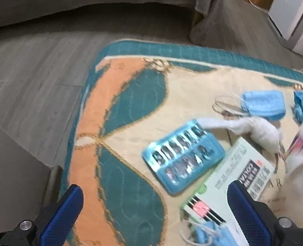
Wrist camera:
Check whether the distance from the camera to the quilted cushion located at (125,103) exceeds 200 mm. Answer: yep
In this picture, how far from the camera is the spot at (300,40), in millimetres? A rough figure will do. Tell me briefly. Answer: Roughly 781 mm from the viewpoint.
Now determine: the spot at (76,99) or the spot at (90,232), which is farther from the camera? Tell me briefly. Answer: The spot at (76,99), I'd say.
How far from the spot at (89,104) is the quilted cushion located at (125,103), in millimetres? A rough figure will do. Tell me briefly. Answer: Straight line: 55 mm.
